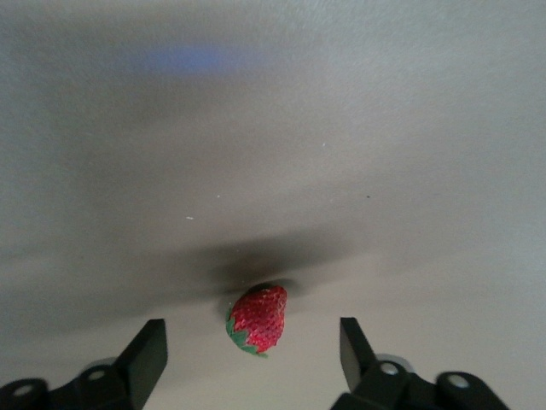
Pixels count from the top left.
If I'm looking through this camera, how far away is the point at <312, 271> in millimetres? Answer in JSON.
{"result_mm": 183}
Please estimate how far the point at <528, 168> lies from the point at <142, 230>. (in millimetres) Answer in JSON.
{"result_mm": 196}
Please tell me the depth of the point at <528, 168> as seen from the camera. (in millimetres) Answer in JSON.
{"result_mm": 169}
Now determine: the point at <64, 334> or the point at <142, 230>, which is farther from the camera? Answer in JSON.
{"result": "point at <64, 334>"}
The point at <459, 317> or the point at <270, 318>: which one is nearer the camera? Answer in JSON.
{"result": "point at <270, 318>"}
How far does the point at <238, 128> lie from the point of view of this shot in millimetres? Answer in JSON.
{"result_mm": 136}
